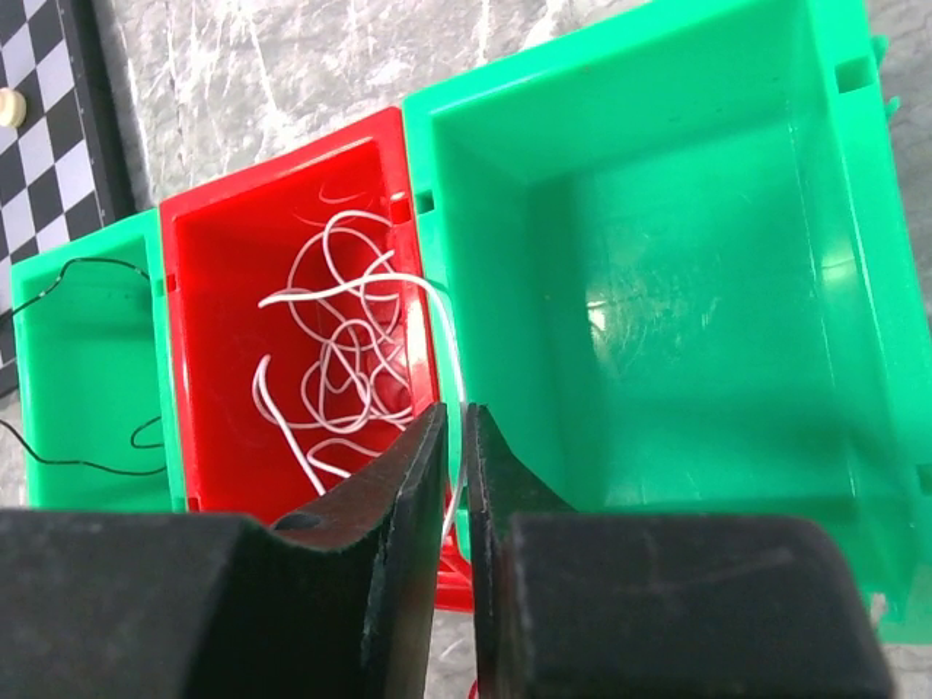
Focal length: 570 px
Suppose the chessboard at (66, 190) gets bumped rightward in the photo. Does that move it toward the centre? yes
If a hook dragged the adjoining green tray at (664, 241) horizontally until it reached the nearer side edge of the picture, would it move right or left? right
